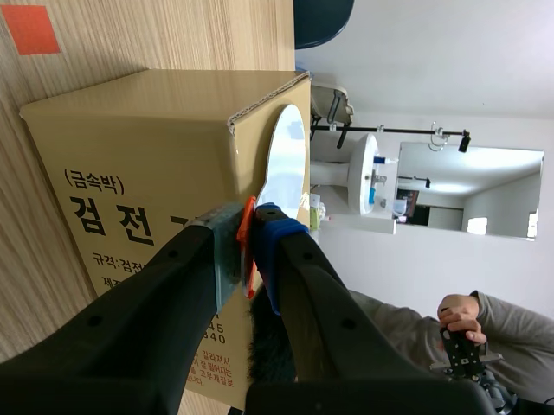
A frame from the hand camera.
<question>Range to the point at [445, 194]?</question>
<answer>Roughly 267.8 cm.</answer>
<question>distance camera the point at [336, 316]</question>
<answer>About 6.7 cm from the camera.</answer>
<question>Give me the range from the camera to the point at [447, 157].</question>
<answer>244.0 cm from the camera.</answer>
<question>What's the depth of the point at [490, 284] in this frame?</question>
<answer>Looks like 214.6 cm.</answer>
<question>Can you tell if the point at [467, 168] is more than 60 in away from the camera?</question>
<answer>Yes.</answer>
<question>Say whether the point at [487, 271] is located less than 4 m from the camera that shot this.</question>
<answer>Yes.</answer>
